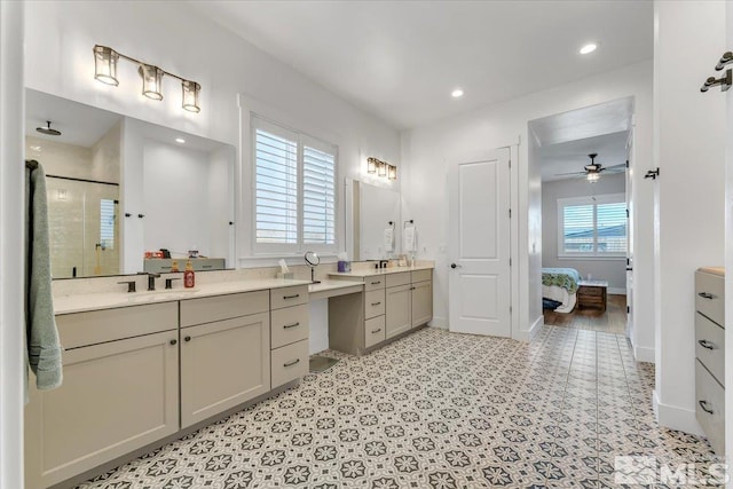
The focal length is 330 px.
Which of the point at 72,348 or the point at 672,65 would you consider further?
the point at 672,65

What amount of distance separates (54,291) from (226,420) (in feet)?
4.16

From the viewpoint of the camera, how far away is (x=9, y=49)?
491mm

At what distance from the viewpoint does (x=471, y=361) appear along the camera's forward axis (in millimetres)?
3311

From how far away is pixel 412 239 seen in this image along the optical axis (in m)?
4.89

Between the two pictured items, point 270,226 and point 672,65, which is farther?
point 270,226

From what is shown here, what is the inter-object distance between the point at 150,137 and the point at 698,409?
3.88 metres

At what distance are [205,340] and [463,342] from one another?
2915 millimetres

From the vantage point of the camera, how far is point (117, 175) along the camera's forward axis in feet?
7.23

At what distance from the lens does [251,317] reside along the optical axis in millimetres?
2330

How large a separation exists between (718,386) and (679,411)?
563 millimetres

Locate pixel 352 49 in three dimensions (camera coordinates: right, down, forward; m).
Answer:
(-0.13, -1.82, 3.11)

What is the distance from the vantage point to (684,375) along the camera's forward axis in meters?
2.05

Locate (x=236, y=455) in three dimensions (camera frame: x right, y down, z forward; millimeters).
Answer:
(-719, 1166, 1845)

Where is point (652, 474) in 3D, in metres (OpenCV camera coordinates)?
(1.43, 1.15, 1.67)

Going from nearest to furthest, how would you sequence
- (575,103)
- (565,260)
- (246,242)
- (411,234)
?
(246,242) → (575,103) → (411,234) → (565,260)

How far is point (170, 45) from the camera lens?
2445mm

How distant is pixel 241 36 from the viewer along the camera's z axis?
9.52 ft

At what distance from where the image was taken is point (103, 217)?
2129mm

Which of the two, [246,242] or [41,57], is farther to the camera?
[246,242]

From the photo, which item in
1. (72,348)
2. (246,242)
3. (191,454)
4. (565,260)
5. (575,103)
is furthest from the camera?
(565,260)

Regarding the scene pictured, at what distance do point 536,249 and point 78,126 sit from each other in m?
4.92

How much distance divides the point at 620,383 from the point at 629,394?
24 centimetres
